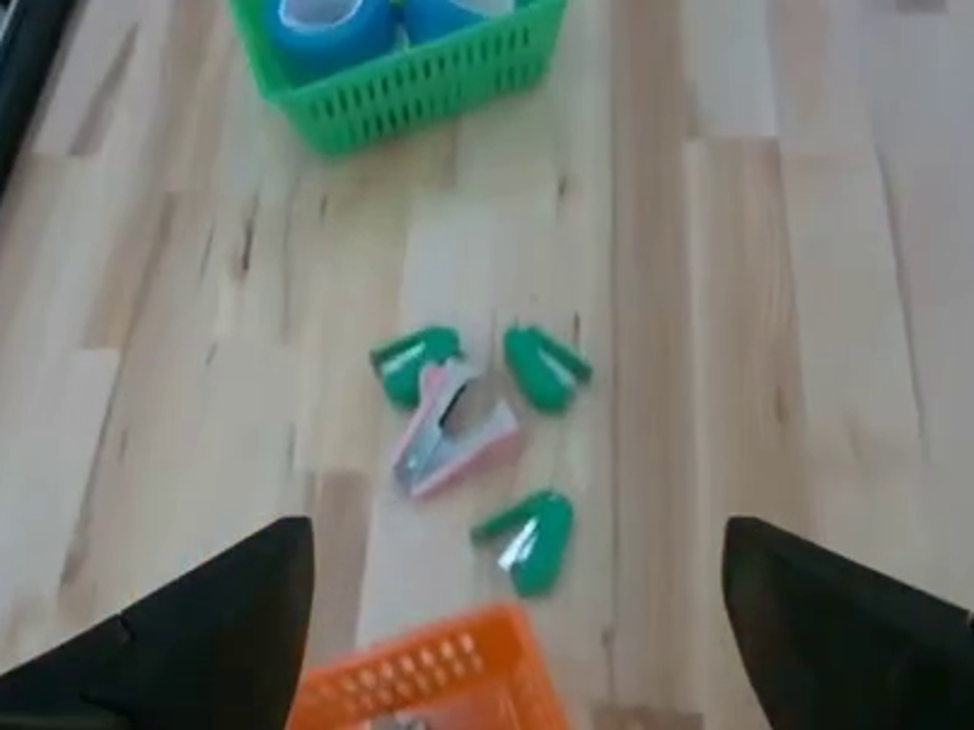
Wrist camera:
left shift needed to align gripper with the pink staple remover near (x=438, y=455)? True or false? True.
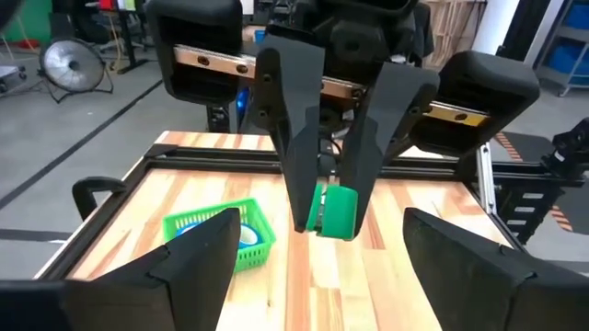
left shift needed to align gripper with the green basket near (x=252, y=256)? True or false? True.
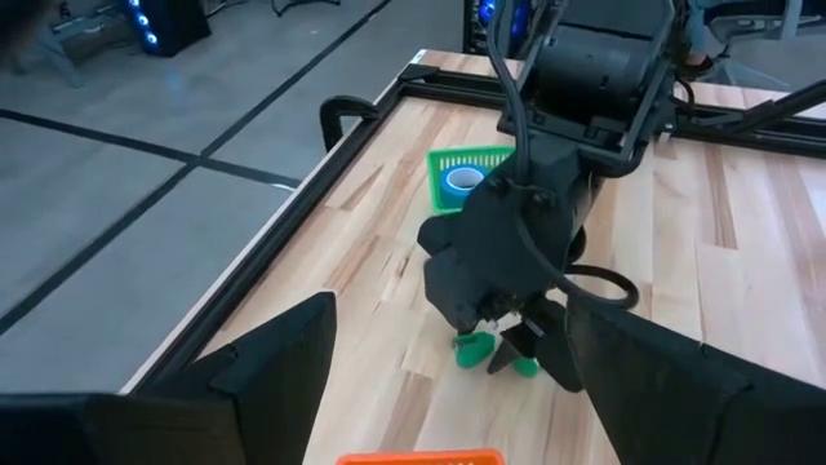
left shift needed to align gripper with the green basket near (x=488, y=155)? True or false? False.
